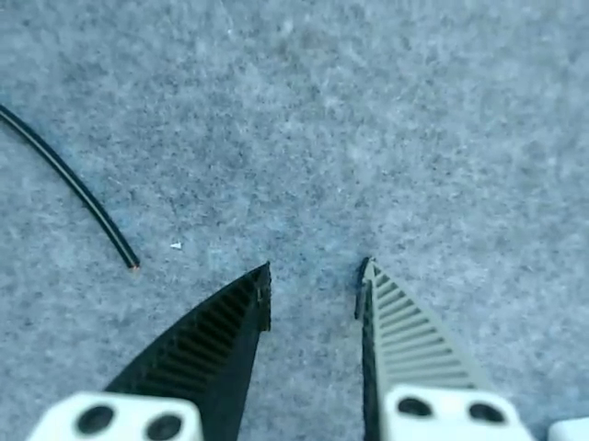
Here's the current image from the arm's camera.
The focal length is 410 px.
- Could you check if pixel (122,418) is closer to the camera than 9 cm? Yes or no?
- Yes.
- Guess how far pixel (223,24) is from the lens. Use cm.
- 11.0 cm.
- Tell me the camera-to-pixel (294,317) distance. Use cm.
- 13.0 cm.
